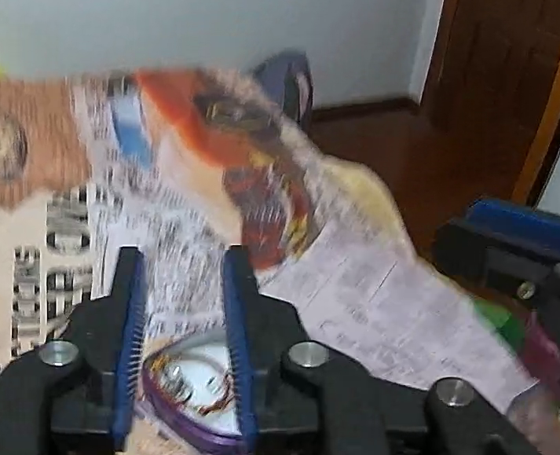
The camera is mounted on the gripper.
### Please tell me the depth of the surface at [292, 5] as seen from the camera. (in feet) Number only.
5.4

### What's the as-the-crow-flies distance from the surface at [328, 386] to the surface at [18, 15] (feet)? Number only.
4.7

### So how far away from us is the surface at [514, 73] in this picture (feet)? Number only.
5.9

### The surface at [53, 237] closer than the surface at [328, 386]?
no

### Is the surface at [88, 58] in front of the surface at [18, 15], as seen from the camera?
no

